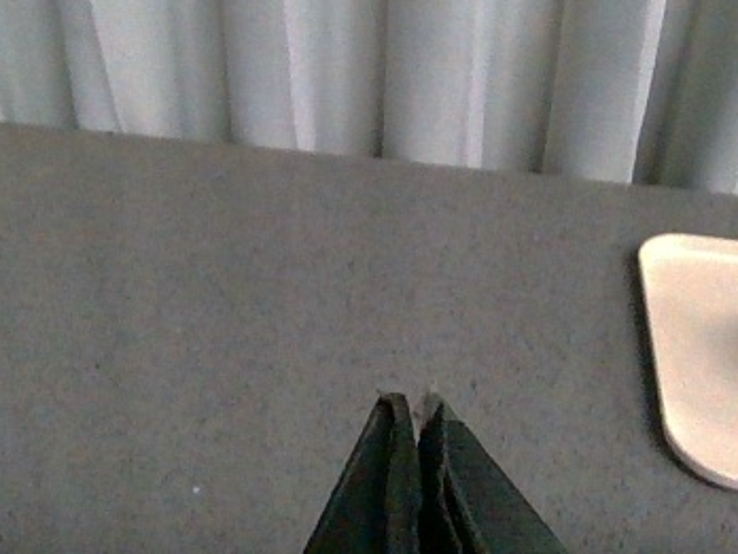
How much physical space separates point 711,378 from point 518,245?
170mm

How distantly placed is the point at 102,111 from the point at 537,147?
0.375 metres

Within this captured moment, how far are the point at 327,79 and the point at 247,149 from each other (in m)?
0.095

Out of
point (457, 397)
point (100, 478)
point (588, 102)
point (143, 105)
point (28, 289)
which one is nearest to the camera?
point (100, 478)

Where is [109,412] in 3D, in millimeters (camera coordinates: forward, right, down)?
(447, -138, 72)

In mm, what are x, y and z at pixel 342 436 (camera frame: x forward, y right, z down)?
(440, -14, 81)

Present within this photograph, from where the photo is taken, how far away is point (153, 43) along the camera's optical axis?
2.272ft

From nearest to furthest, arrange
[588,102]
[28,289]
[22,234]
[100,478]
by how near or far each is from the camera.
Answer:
1. [100,478]
2. [28,289]
3. [22,234]
4. [588,102]

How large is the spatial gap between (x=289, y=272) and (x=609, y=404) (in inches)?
8.68

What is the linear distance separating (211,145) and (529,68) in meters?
0.279

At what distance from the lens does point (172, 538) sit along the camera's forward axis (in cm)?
38.2

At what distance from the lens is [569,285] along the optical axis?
570 millimetres

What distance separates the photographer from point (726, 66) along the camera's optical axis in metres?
0.628

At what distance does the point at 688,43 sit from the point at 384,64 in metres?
0.235

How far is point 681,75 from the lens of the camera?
668 millimetres

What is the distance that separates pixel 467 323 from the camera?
20.75 inches

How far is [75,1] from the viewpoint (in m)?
0.645

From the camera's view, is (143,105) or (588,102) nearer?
(588,102)

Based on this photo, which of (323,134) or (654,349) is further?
(323,134)

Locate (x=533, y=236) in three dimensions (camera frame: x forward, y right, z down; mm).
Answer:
(623, 119, -30)

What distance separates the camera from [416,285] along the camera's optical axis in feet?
1.842

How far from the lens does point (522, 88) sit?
691mm

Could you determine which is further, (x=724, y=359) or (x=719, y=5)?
(x=719, y=5)
